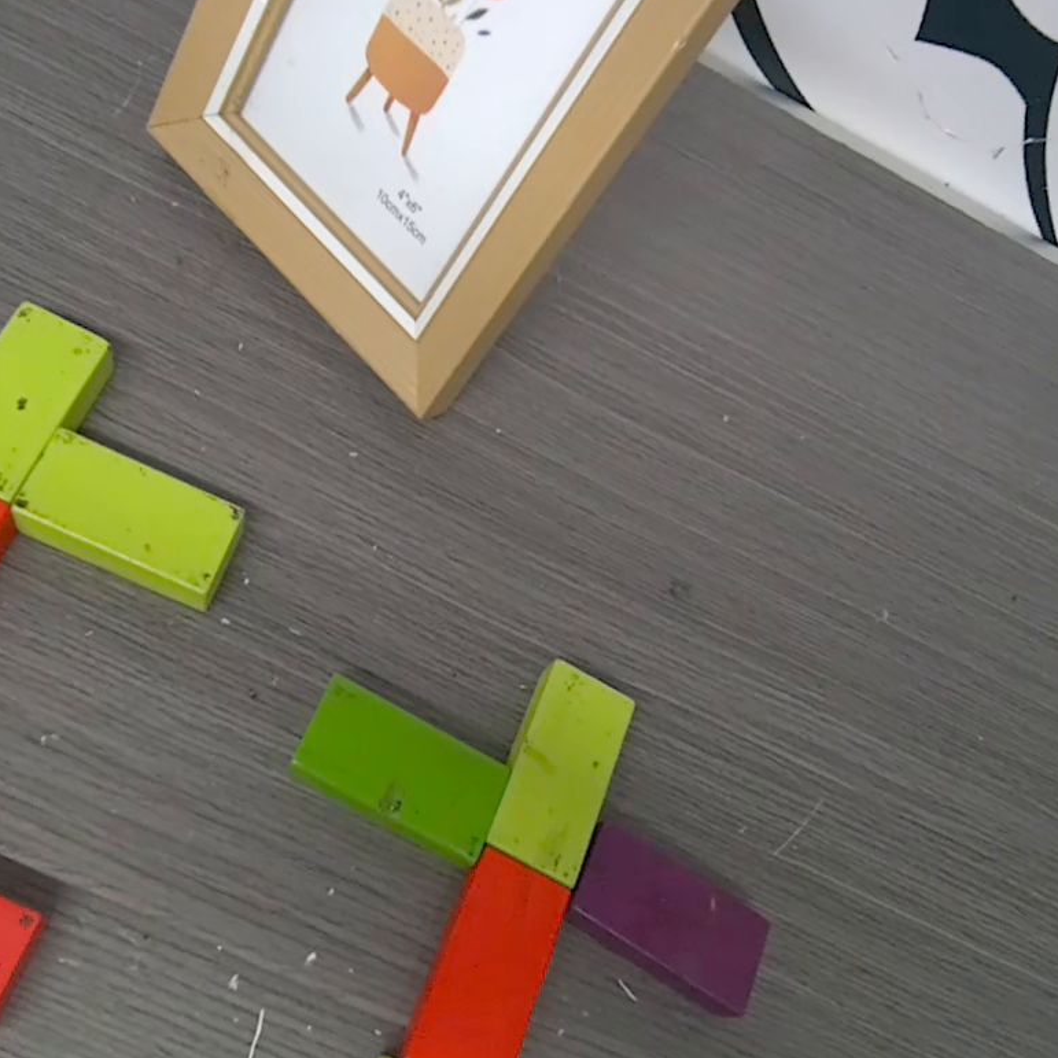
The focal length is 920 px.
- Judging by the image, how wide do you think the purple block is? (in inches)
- 1.2 inches
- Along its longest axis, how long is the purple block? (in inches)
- 2.3 inches
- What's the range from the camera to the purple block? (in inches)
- 10.6 inches
